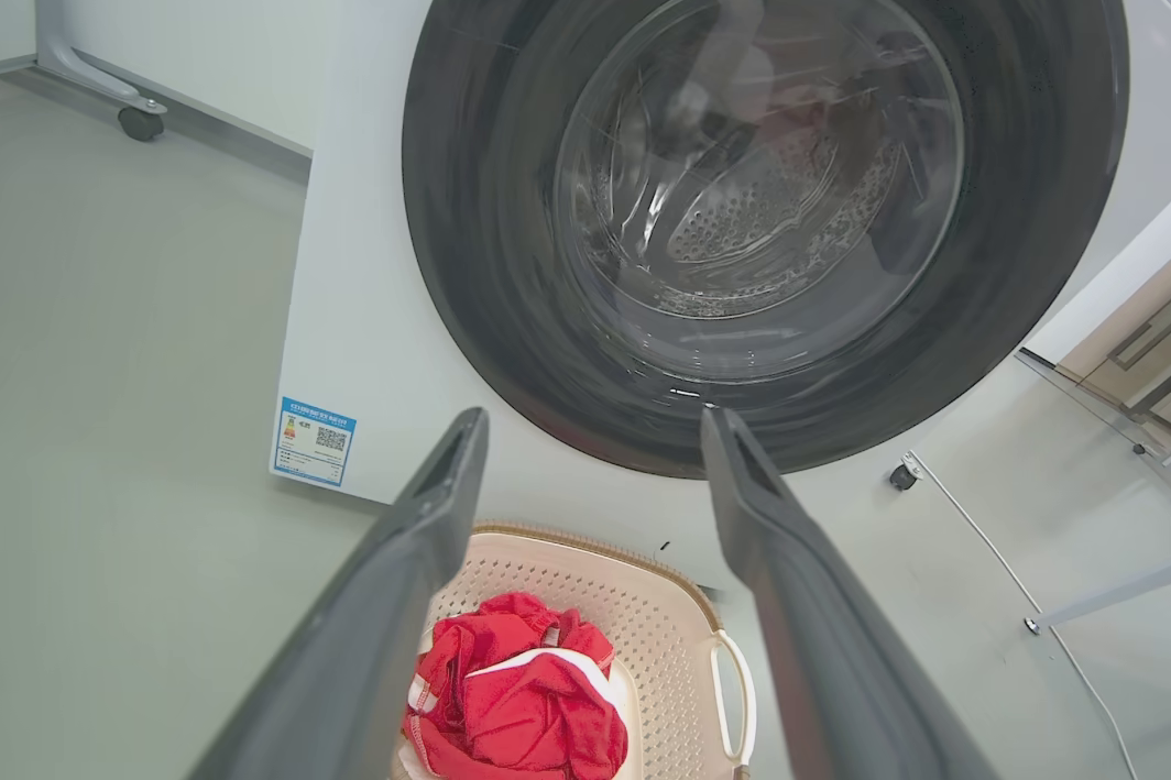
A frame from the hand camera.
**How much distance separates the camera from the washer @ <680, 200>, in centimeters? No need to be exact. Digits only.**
43

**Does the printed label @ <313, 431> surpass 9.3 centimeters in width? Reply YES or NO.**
NO

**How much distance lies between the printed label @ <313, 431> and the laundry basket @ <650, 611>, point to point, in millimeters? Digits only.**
388

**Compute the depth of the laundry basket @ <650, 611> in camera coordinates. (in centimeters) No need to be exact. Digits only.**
56

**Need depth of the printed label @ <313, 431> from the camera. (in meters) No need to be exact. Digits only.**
0.53

